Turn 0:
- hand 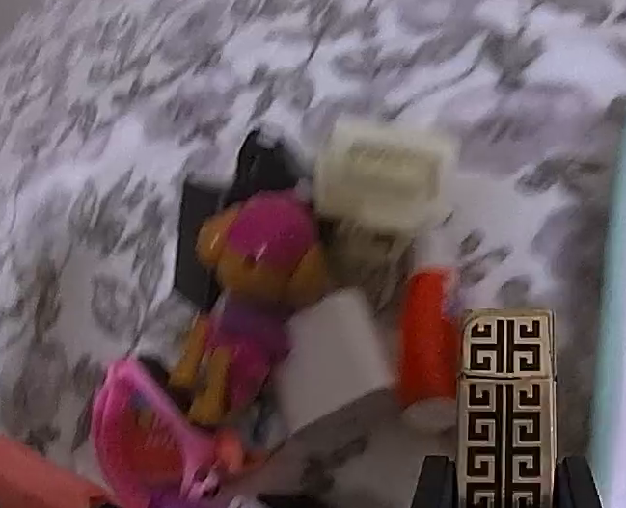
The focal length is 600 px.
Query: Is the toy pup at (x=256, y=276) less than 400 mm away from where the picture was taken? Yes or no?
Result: yes
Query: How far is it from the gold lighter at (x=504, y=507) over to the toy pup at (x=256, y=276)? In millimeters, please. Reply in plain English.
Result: My estimate is 122 mm.
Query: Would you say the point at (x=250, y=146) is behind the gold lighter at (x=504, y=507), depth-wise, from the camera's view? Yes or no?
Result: yes
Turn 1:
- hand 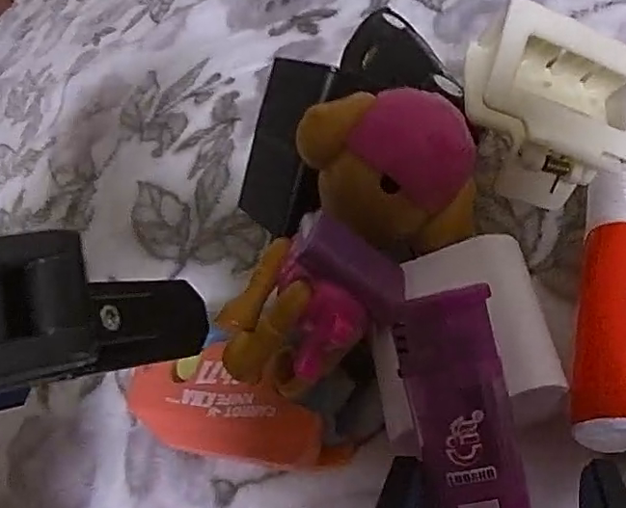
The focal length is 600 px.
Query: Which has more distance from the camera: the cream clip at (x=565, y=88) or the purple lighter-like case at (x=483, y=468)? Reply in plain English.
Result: It's the cream clip.
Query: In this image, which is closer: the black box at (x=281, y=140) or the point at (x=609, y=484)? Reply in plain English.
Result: It's the point at (x=609, y=484).
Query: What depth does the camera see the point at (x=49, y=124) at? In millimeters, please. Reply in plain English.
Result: Around 354 mm.
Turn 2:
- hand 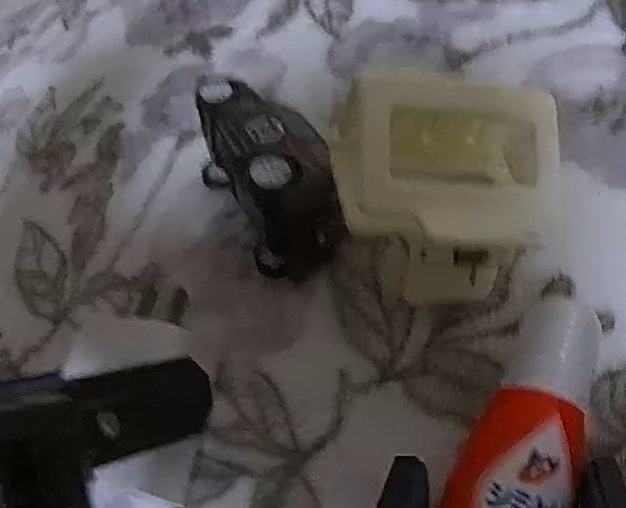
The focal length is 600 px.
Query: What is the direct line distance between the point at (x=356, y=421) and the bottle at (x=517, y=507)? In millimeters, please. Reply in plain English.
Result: 51 mm or so.
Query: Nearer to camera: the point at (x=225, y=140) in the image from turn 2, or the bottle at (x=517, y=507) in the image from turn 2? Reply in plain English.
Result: The closer one is the bottle at (x=517, y=507) in the image from turn 2.
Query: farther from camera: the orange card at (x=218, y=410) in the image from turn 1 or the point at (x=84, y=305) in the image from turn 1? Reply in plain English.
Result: The orange card at (x=218, y=410) in the image from turn 1.
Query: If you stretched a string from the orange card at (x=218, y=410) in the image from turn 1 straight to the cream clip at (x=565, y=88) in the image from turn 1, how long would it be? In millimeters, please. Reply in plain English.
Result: roughly 127 mm
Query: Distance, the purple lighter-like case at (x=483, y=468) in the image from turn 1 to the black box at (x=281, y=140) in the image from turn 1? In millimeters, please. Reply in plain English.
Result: About 108 mm.
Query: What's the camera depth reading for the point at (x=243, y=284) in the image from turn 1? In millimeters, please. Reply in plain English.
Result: About 199 mm from the camera.
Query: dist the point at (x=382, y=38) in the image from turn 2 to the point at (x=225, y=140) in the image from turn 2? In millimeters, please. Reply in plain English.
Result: I'd say 74 mm.
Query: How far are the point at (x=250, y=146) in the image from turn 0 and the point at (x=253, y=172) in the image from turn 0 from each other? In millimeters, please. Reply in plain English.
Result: About 14 mm, straight-line.
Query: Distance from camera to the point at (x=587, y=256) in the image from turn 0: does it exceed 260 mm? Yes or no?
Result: no
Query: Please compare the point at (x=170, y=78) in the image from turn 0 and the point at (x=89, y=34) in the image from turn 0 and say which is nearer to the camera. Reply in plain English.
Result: The closer one is the point at (x=170, y=78) in the image from turn 0.
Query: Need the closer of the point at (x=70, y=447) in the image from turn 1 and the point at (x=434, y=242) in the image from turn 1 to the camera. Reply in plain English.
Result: The point at (x=434, y=242) in the image from turn 1.
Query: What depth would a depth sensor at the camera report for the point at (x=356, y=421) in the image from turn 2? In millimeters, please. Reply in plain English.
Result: Estimated at 139 mm.
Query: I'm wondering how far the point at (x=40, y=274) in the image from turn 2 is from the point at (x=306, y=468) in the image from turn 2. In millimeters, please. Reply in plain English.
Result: My estimate is 138 mm.
